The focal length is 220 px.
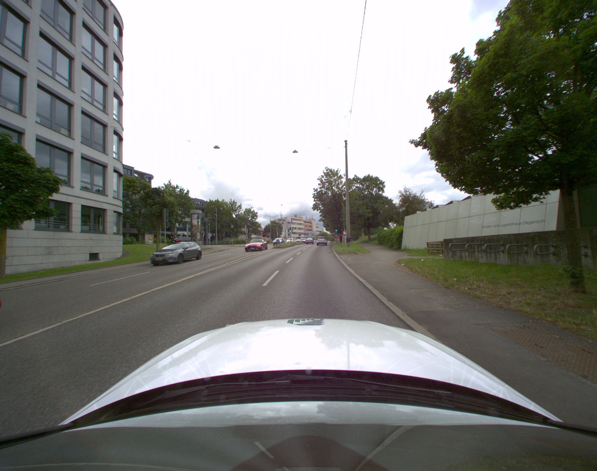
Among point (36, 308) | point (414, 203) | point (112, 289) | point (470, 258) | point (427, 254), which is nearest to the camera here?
point (36, 308)

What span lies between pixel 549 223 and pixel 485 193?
5.38 m

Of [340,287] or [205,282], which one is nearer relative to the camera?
[340,287]

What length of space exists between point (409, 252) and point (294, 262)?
9702 millimetres

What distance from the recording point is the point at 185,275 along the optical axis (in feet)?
29.1

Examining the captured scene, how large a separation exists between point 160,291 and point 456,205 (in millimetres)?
16241

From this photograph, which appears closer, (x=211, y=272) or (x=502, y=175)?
(x=502, y=175)

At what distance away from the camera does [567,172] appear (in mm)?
4173

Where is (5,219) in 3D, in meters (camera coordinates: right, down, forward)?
(-12.99, -0.66, 9.77)

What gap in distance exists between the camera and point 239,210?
73.1 m

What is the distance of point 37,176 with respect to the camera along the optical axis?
10865 millimetres

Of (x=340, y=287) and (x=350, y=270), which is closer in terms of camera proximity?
(x=340, y=287)

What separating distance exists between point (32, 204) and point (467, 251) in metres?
19.9

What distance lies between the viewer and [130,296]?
225 inches

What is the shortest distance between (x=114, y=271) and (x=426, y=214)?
68.7 ft

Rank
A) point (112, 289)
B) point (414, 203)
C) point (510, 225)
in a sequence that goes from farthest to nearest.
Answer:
point (414, 203) → point (510, 225) → point (112, 289)

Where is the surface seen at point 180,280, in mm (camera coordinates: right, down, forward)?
(-4322, 1617, 7896)

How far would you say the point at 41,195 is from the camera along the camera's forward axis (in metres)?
10.4

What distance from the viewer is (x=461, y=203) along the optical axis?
1373 cm

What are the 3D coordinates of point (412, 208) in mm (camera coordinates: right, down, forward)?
(13758, -3228, 28040)

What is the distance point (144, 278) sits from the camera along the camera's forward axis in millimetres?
8671

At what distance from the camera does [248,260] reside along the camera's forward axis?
14.5 metres

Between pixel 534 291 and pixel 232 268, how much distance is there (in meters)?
10.2
